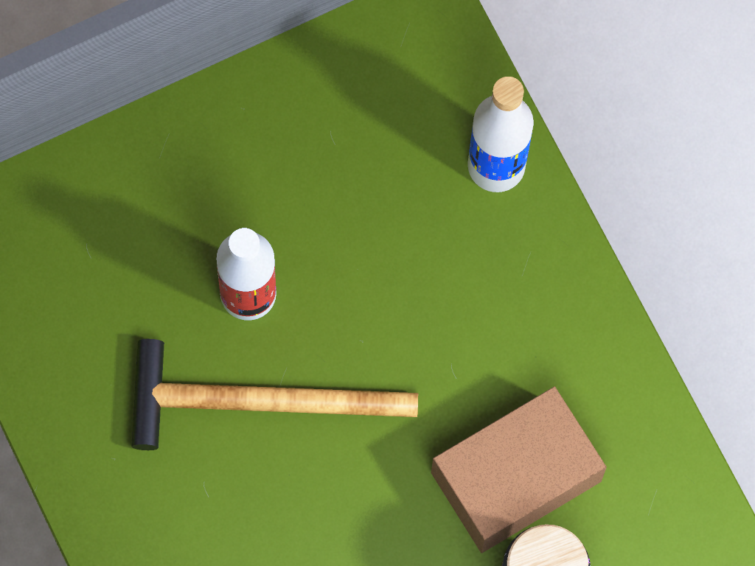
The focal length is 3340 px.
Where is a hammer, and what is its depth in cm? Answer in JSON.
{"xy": [244, 398], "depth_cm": 337.3}
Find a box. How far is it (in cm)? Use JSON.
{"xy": [517, 469], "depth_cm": 331.2}
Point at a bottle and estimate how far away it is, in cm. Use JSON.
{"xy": [500, 138], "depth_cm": 331.6}
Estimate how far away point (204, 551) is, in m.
3.354
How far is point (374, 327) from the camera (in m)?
3.421
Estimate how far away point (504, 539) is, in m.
3.358
